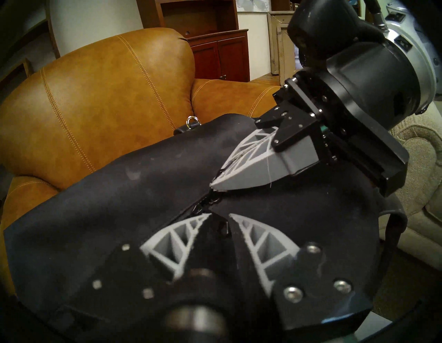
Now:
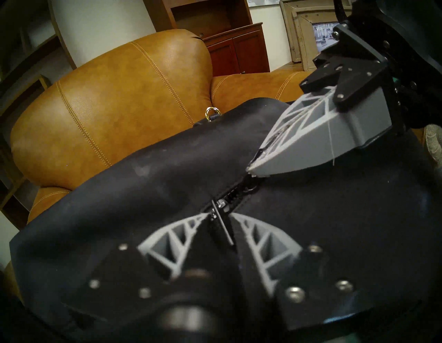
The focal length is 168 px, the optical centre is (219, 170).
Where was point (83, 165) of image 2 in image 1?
[59, 156]
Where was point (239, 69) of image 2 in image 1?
[221, 72]
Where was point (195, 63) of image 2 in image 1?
[179, 64]
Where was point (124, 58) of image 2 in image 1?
[109, 52]
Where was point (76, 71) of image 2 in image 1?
[61, 60]
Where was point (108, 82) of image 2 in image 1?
[92, 74]
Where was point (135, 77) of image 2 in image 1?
[119, 72]
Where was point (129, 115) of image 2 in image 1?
[109, 109]
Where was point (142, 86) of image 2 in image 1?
[125, 82]
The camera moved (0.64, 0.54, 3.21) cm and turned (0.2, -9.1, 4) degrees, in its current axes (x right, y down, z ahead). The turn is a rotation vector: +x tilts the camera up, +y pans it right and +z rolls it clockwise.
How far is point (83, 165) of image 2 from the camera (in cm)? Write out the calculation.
Match in image 1: (59, 156)
Lens distortion: too large to triangulate
Depth by eye ≈ 42.0 cm
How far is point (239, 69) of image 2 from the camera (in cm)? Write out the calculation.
Match in image 1: (221, 72)
Lens distortion: too large to triangulate
Depth by eye ≈ 146.9 cm
